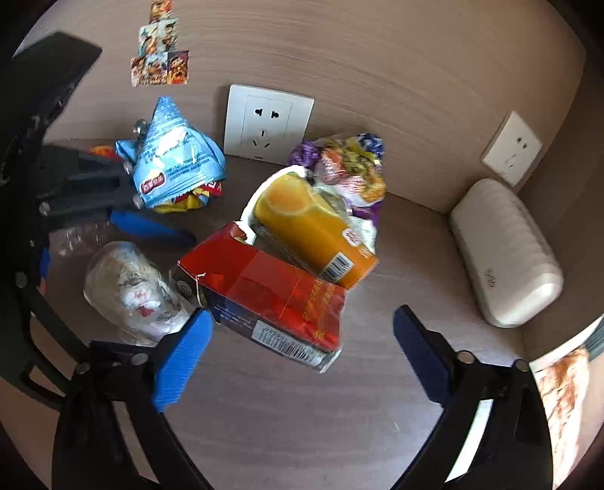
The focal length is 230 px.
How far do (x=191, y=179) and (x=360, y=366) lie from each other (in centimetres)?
17.6

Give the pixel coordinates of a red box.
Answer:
(264,294)

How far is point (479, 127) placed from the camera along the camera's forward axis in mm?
179

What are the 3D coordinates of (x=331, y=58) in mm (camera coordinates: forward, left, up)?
(160, -28, 174)

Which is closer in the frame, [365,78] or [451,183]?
[365,78]

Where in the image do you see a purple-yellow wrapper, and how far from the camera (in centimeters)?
[347,166], 18.6 centimeters

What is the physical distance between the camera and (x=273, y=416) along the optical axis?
104 millimetres

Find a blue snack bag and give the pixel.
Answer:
(173,162)

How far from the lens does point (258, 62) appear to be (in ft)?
0.546

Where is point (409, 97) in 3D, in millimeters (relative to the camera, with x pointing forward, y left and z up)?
(177, -108, 150)

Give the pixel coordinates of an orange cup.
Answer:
(313,226)

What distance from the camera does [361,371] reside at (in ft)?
0.435

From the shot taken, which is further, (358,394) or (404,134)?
(404,134)

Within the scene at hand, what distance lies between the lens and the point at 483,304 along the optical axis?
18.5 centimetres

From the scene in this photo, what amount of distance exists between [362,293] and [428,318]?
0.067 m

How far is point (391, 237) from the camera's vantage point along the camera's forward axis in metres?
0.223

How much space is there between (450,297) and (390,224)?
0.101 metres

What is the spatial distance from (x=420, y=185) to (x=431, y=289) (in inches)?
5.39

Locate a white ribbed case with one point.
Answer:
(506,256)

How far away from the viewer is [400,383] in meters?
0.131

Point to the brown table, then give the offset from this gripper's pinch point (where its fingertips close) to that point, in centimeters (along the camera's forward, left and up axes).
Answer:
(302,415), offset (-2.1, 0.1, -6.0)

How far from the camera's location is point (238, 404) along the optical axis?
10.4 cm

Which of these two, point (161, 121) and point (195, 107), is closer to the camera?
point (161, 121)
